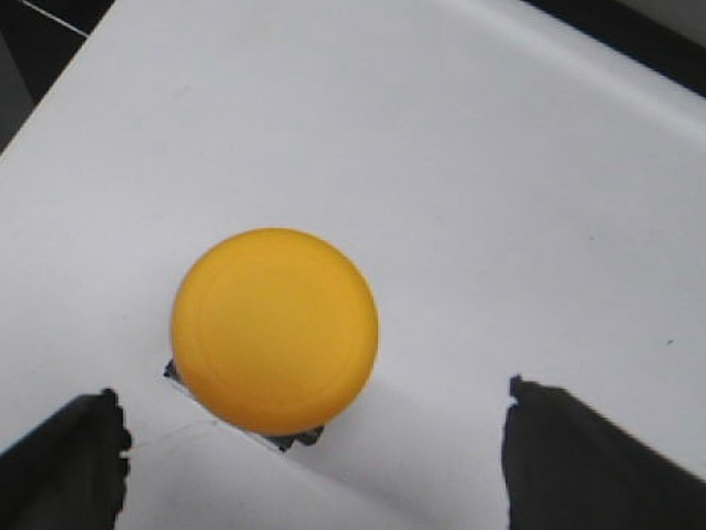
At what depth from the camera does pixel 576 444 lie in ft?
0.322

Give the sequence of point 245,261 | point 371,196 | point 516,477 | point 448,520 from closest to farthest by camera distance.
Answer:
point 516,477 < point 245,261 < point 448,520 < point 371,196

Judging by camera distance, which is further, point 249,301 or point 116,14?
point 116,14

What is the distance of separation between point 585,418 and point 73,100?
17.5 centimetres

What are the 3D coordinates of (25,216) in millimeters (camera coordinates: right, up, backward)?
(-92, 14, -204)

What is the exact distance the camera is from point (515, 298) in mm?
226

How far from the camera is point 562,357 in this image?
22.4 centimetres

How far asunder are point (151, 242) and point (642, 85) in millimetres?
170

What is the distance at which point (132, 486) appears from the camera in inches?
7.52

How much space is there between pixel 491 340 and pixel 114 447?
0.440 ft

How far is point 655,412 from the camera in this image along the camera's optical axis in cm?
22.5

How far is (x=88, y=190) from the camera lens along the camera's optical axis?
0.210 m

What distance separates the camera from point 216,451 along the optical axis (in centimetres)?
19.8

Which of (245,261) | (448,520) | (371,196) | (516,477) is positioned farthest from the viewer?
(371,196)

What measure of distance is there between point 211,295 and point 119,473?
0.035 meters

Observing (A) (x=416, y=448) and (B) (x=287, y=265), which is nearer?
(B) (x=287, y=265)

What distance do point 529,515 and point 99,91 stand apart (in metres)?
0.173

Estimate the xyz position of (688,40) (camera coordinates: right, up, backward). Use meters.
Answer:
(0.111, 0.075, -0.256)

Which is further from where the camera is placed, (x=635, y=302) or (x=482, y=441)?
(x=635, y=302)

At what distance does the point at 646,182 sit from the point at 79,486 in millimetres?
205

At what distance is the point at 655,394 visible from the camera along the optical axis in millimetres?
226

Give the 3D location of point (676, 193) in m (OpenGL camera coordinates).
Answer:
(0.104, 0.023, -0.247)

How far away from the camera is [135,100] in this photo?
8.68 inches
